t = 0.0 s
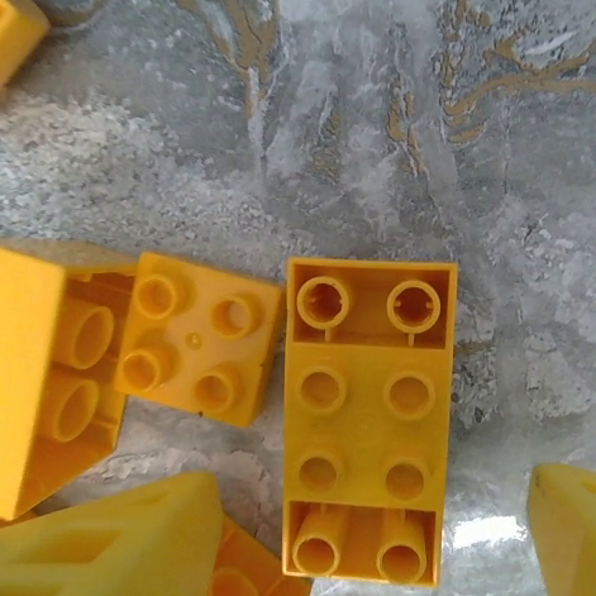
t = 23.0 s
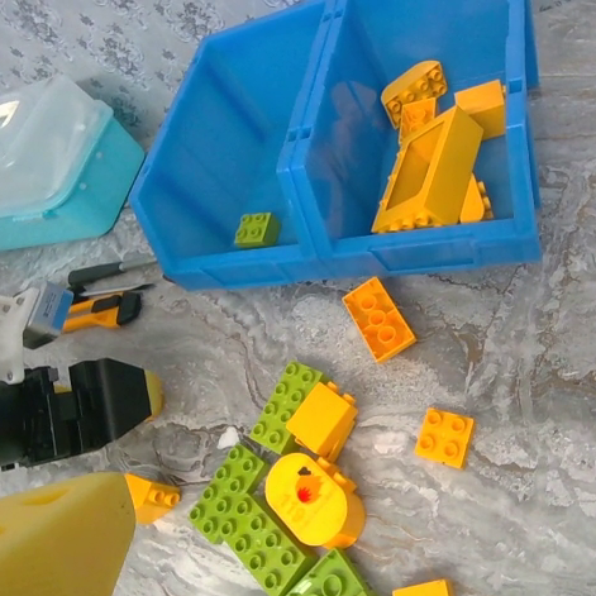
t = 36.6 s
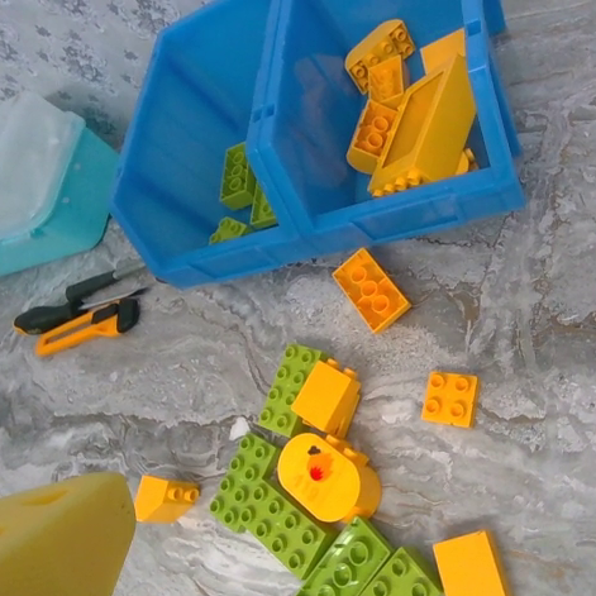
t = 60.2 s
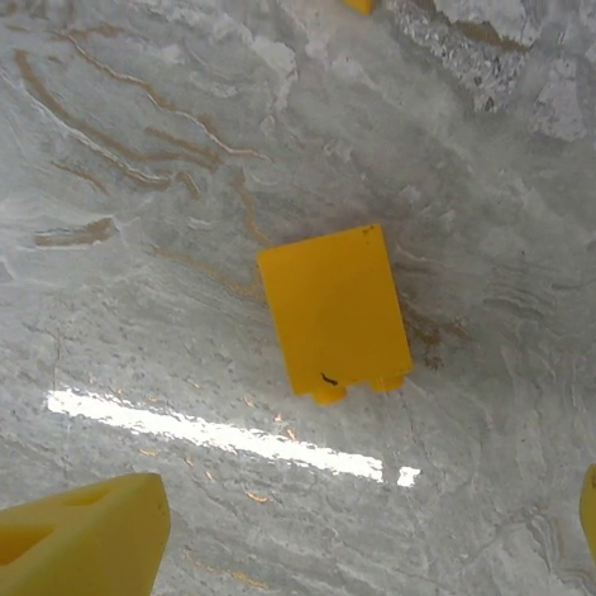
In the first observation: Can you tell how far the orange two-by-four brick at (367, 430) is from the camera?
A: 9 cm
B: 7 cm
A
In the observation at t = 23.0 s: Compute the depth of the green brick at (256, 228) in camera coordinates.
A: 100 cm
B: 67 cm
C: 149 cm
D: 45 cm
D
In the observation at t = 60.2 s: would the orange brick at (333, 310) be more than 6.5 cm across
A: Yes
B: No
B
